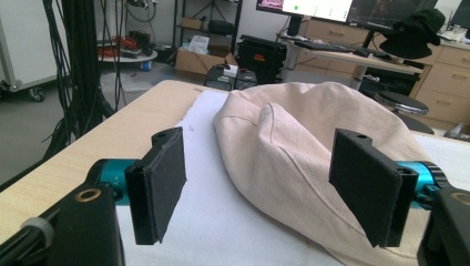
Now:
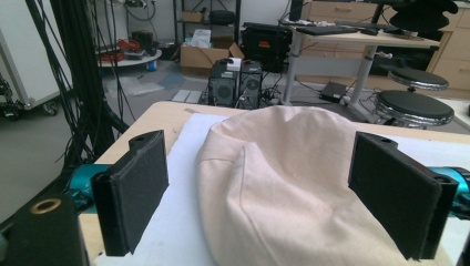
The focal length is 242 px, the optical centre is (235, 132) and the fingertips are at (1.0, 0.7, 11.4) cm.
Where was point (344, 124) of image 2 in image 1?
[358, 96]
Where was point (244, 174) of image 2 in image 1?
[274, 118]
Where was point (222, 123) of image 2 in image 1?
[240, 91]
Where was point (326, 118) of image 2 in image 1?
[342, 89]
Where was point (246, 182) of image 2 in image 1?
[276, 124]
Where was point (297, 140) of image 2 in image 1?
[313, 110]
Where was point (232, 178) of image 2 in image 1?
[262, 121]
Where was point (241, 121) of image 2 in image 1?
[257, 92]
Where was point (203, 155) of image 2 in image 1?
[224, 113]
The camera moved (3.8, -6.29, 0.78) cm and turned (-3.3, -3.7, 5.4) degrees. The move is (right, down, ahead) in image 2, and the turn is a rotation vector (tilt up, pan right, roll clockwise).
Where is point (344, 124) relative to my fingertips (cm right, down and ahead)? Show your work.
Match in image 1: (358, 96)
Lens distortion: small
Corrected for the turn = (358, 96) rotated by (3.3, 3.7, -5.4) degrees = (375, 67)
Disparity in y = 67 - 124 = -57 px
Pixels from centre = 67 - 132 = -65 px
Depth = (focal length * move down - pixels from centre * move ahead) / disparity = (242 * (-6.29) - (-65) * 0.78) / (-57) = (-1522.18 - (-50.7)) / (-57) = -1471.48 / (-57) = 25.8 cm
Right of the camera = (x - centre x) * depth / focal length = (344 - 235) * 25.8 / 242 = 11.6 cm
Down from the camera = (y - centre y) * depth / focal length = (124 - 132) * 25.8 / 242 = -0.9 cm
Offset = (right, down, depth) - fingertips = (11.6, -0.9, 25.8) - (1.0, 0.7, 11.4) = (10.6, -1.6, 14.4) cm
Between the fingers? no
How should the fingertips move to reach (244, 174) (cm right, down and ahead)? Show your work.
Match in image 1: (274, 118)
Lens distortion: small
Corrected for the turn = (274, 118) rotated by (3.3, 3.7, -5.4) degrees = (288, 99)
Disparity in y = 99 - 174 = -75 px
Pixels from centre = 99 - 132 = -33 px
Depth = (focal length * move down - pixels from centre * move ahead) / disparity = (242 * (-6.29) - (-33) * 0.78) / (-75) = (-1522.18 - (-25.74)) / (-75) = -1496.44 / (-75) = 20.0 cm
Right of the camera = (x - centre x) * depth / focal length = (244 - 235) * 20.0 / 242 = 0.7 cm
Down from the camera = (y - centre y) * depth / focal length = (174 - 132) * 20.0 / 242 = 3.5 cm
Offset = (right, down, depth) - fingertips = (0.7, 3.5, 20.0) - (1.0, 0.7, 11.4) = (-0.3, 2.8, 8.6) cm
Between the fingers? no
